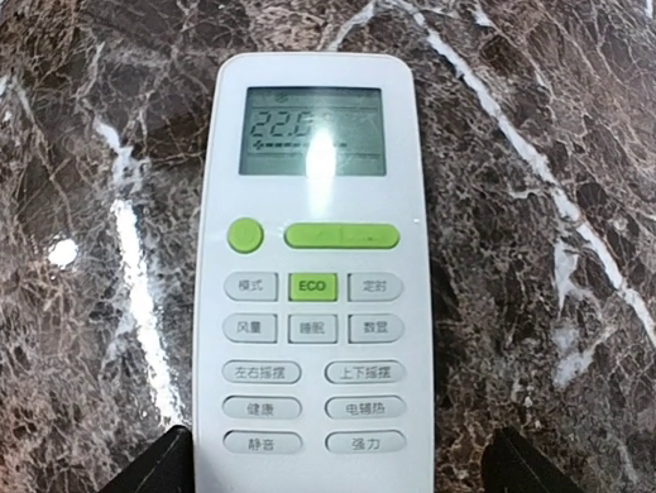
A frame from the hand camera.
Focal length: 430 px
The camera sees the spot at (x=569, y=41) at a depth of 14 cm.
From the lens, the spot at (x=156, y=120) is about 12 cm away.
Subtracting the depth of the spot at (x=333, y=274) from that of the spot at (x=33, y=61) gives 3 cm.
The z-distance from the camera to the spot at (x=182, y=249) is 11 cm.
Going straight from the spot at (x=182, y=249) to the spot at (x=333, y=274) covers 4 cm.
